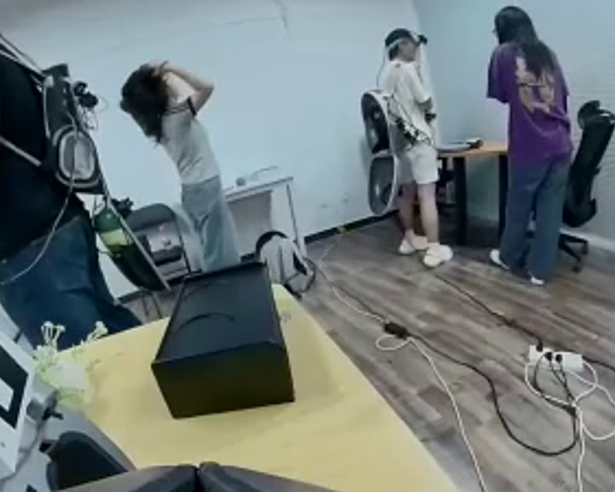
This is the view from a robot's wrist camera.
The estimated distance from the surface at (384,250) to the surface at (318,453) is 3003 millimeters.
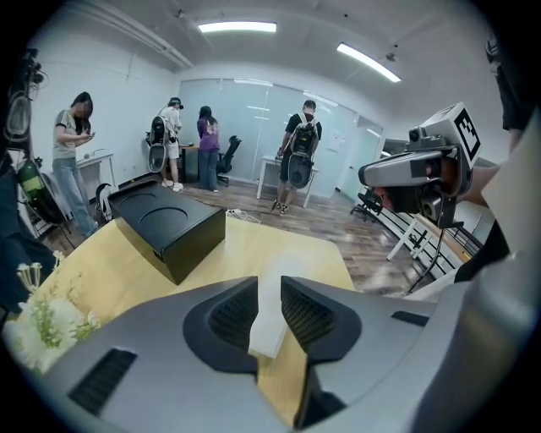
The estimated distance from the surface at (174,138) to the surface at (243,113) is 1826 millimeters.
